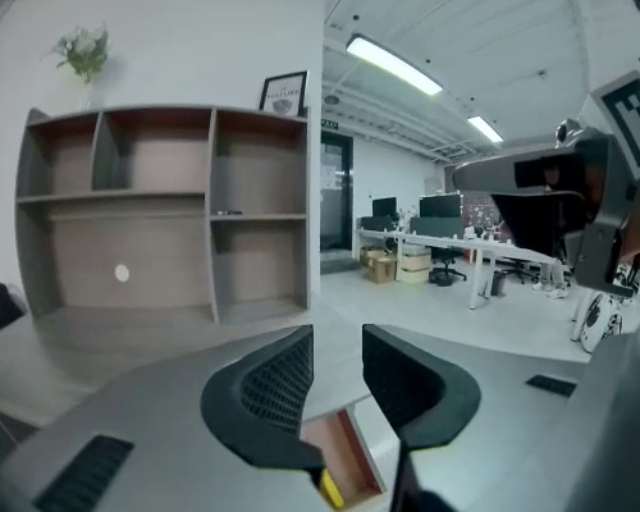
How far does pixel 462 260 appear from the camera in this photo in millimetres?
3991

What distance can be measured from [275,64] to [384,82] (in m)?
2.383

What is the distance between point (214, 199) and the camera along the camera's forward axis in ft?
1.625

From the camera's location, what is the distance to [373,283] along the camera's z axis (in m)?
2.883

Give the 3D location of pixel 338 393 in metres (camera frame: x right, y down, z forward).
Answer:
(0.025, 0.215, 0.271)

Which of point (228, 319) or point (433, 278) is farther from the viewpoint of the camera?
point (433, 278)

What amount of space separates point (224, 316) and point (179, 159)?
1.557ft

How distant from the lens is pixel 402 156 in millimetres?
3929

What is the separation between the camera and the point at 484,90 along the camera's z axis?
1.563 meters

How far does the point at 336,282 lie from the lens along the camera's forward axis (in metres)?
2.971

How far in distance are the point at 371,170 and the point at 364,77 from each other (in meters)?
2.046

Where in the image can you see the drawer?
(347, 446)

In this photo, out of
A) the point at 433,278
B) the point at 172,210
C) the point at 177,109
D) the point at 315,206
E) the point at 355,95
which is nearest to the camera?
the point at 177,109

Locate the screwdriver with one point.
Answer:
(330, 490)

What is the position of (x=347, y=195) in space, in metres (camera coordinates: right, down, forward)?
(0.546, -1.220, 3.713)

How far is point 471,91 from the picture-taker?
1.685m

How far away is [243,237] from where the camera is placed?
58.0cm

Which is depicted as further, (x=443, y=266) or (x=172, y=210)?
(x=443, y=266)

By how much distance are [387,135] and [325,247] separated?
2662mm
